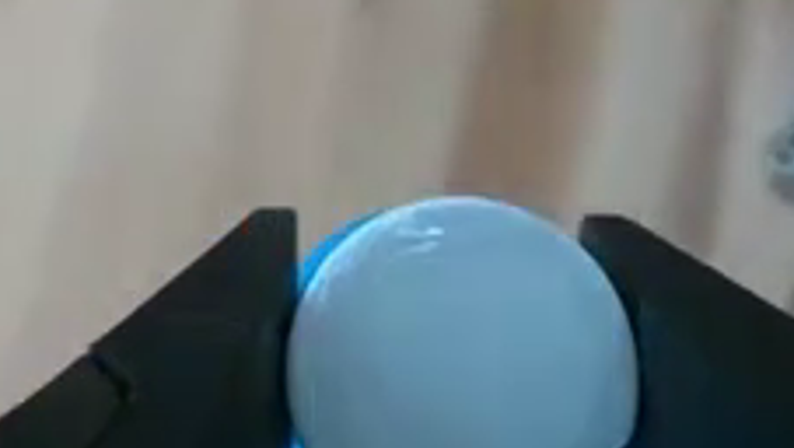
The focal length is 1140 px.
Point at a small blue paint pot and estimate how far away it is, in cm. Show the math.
Location: (456, 379)
Opposite edges: (288, 381), (638, 381)
Span in pixels = 638 - 288 = 350 px
True span ≈ 2.7 cm
Distance = focal length × true span / span in pixels = 1140 × 2.7 / 350 = 8.8 cm
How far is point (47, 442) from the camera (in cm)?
6.4
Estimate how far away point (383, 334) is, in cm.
8.6
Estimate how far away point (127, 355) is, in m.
0.075
